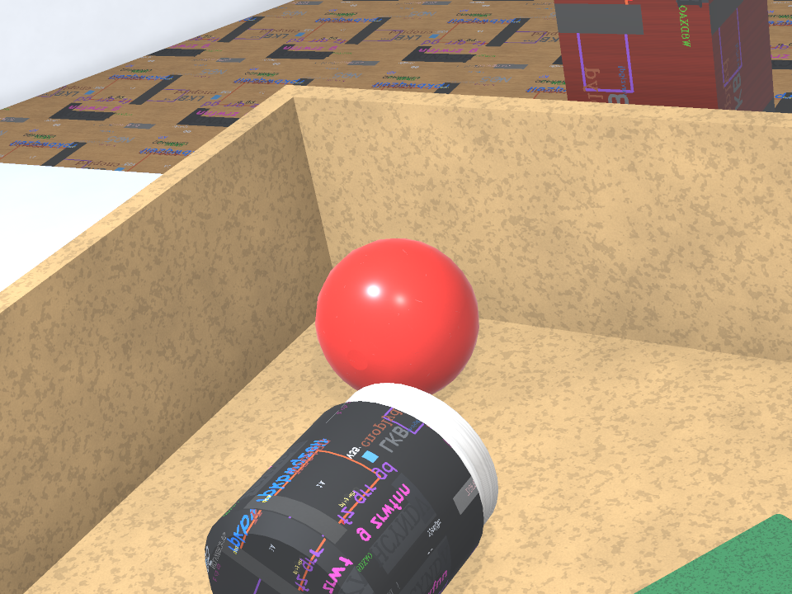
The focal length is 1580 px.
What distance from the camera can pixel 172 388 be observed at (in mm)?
734

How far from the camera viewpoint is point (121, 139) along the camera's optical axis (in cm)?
303.3

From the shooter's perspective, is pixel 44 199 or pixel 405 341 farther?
pixel 44 199

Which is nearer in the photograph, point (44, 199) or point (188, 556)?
point (188, 556)

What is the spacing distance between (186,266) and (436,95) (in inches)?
5.67

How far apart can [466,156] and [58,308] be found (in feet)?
0.681

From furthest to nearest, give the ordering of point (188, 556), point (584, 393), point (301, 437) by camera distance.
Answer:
point (584, 393) > point (188, 556) > point (301, 437)

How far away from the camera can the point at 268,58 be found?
10.777 ft

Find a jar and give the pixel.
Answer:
(361,503)

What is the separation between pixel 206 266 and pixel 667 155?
0.723 ft

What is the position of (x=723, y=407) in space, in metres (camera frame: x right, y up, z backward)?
(0.144, -0.049, -0.691)

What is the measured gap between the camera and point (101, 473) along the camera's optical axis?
69.9cm

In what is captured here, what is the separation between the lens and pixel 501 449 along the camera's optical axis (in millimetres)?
695

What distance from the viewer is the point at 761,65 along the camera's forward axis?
73.9 cm

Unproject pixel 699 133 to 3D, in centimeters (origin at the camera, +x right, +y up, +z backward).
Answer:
(13.0, 7.0, -67.6)

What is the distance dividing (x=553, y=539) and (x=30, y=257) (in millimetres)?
456

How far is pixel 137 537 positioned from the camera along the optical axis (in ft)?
2.253

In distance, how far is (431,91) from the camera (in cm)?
296.0
